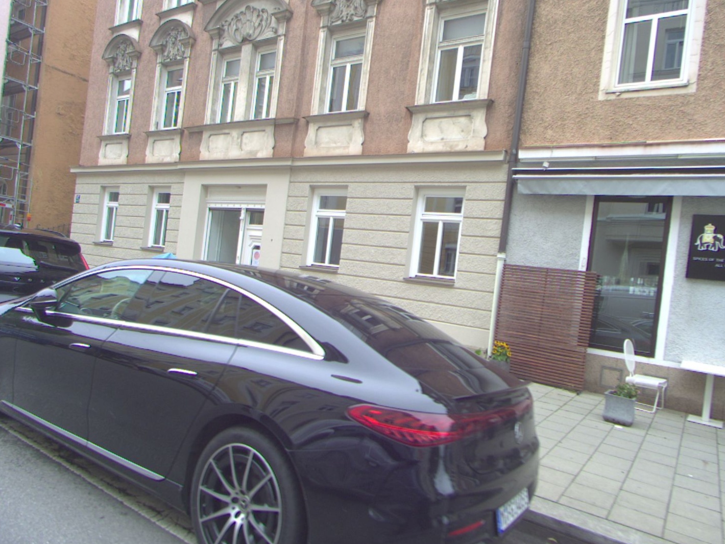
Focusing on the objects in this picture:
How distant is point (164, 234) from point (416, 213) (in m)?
8.45

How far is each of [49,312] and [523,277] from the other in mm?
6933

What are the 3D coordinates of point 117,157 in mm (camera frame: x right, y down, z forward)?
(-7769, -3476, 16261)

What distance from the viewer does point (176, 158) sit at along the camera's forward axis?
47.3 ft

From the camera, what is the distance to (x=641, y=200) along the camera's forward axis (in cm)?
932

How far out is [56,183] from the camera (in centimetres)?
2002

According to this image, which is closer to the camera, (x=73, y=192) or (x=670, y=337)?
(x=670, y=337)

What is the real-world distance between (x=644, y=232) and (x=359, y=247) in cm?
745

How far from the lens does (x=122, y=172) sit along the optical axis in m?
16.0

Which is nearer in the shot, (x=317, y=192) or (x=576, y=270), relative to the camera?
(x=576, y=270)

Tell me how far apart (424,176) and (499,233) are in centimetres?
193

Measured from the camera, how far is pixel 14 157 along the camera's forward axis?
20.2m

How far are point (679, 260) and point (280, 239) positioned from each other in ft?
26.5

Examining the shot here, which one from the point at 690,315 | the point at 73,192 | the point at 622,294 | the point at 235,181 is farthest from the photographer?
the point at 73,192

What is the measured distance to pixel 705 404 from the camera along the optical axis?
6.94 meters

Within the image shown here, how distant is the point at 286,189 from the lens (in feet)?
39.2

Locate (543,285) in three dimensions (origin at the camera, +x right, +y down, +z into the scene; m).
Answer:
(3.08, 0.22, 8.50)

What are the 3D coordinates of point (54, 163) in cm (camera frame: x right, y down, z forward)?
(-1188, -402, 1991)

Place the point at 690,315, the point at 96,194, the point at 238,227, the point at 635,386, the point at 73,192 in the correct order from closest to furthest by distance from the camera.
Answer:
1. the point at 635,386
2. the point at 690,315
3. the point at 238,227
4. the point at 96,194
5. the point at 73,192

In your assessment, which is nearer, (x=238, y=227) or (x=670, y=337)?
(x=670, y=337)

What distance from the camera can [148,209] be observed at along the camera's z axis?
15.2 meters

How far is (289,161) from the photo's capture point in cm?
1172

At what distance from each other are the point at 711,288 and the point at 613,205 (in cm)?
327
